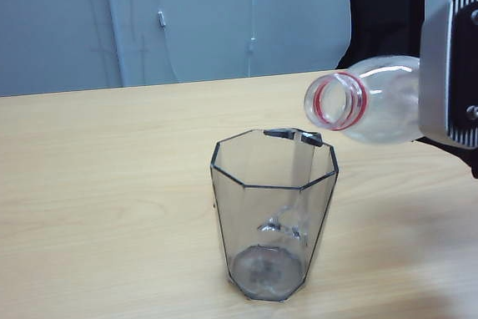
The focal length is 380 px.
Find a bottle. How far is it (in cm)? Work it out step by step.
Pixel: (366, 102)
Endpoints: (360, 62), (364, 141)
Apparent size = sqrt((364 - 360)**2 + (141 - 62)**2) = 79 px
Actual size ~ 4.9 cm
Depth = focal length * actual size / apparent size = 380 * 4.9 / 79 = 23.6 cm
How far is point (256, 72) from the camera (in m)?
1.87
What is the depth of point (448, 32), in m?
0.18
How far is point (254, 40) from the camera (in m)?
1.79
